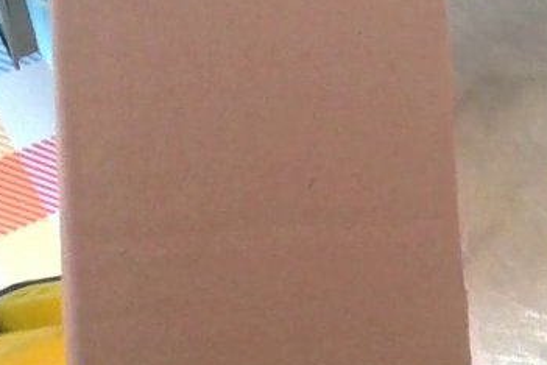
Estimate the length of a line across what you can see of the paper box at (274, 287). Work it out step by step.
True size ~ 4.2 cm
Edge pixels: (66, 300), (461, 276)
Size in pixels = sqrt((461 - 66)**2 + (300 - 276)**2) = 396 px
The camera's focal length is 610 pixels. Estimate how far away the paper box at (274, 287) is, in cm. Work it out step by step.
Distance = focal length * true size / size in pixels = 610 * 4.2 / 396 = 6.5 cm
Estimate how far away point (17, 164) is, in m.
0.747
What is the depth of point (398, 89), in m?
0.067
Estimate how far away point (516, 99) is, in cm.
10.8
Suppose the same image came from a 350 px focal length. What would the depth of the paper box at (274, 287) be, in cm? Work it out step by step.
Distance = focal length * true size / size in pixels = 350 * 4.2 / 396 = 3.7 cm
